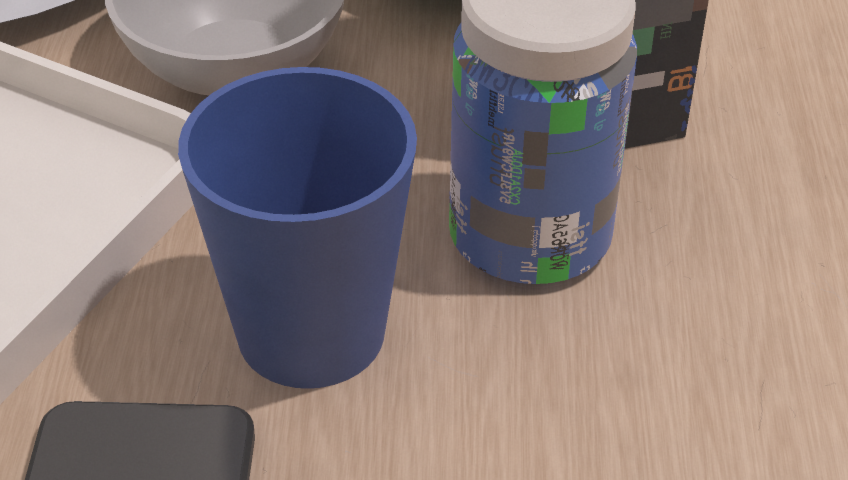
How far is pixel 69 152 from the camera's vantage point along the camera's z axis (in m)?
0.577

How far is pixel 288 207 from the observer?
0.507m

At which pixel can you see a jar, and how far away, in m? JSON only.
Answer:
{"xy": [539, 133], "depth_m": 0.474}

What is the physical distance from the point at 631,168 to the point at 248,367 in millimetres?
176

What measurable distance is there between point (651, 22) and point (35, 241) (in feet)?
0.793

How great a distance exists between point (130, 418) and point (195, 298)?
6.3cm

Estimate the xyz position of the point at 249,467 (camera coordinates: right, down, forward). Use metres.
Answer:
(-0.055, 0.072, 0.466)

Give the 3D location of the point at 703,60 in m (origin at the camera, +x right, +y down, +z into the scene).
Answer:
(0.120, -0.077, 0.627)

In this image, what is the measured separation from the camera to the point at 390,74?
61.9 cm

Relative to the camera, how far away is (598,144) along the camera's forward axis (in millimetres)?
485

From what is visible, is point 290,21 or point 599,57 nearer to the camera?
point 599,57

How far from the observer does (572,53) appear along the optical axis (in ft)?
1.494

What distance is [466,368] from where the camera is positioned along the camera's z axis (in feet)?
1.647

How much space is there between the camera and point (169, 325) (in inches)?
20.29

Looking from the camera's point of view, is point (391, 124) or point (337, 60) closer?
point (391, 124)

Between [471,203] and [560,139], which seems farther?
[471,203]

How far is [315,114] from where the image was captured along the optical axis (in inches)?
19.12

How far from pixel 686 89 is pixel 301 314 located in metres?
0.197
